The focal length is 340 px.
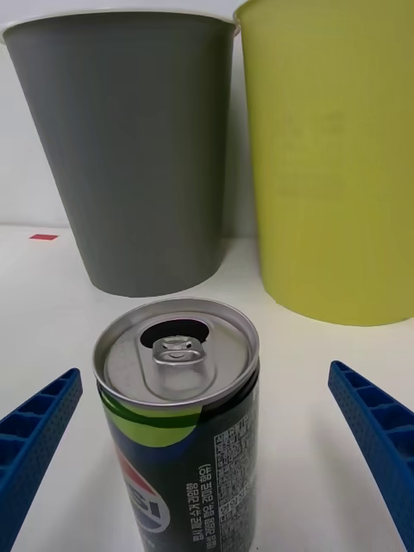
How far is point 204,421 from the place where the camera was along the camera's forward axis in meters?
0.090

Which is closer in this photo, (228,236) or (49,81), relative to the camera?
(49,81)

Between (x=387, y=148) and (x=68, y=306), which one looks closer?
(x=387, y=148)

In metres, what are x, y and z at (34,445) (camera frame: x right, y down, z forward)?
(-0.050, 0.049, 0.099)

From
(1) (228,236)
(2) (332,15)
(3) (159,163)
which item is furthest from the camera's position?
(1) (228,236)

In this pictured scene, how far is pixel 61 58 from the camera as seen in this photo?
23.1cm

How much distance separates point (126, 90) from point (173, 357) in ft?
0.704

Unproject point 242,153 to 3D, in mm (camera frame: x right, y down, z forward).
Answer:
(48, -154, 417)

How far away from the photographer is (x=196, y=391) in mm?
91

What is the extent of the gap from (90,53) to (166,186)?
0.349 feet

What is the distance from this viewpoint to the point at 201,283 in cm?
36.0

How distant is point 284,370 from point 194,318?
142mm

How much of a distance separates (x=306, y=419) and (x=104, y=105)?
25.3 centimetres

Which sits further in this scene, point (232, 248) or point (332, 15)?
point (232, 248)

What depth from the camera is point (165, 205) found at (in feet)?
0.969

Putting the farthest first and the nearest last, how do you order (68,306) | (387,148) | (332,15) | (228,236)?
(228,236), (68,306), (387,148), (332,15)

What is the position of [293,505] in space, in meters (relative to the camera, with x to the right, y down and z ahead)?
(0.043, 0.108, 0.158)

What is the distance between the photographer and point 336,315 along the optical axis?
10.99 inches

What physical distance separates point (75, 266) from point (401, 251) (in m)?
0.348

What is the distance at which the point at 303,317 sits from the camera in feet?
0.965

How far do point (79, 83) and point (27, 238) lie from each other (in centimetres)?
34.8

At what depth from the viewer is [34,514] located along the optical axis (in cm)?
16.1

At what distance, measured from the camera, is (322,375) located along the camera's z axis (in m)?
0.232
